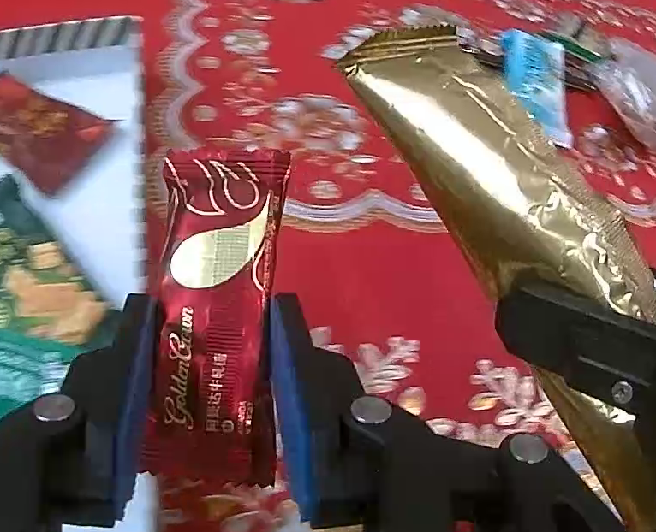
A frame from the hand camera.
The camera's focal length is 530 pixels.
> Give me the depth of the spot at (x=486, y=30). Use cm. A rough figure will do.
36 cm
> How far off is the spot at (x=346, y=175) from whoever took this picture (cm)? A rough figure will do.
25 cm
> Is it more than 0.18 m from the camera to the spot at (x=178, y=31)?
Yes
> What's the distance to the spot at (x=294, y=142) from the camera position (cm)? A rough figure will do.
26 cm
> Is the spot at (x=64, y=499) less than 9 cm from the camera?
Yes
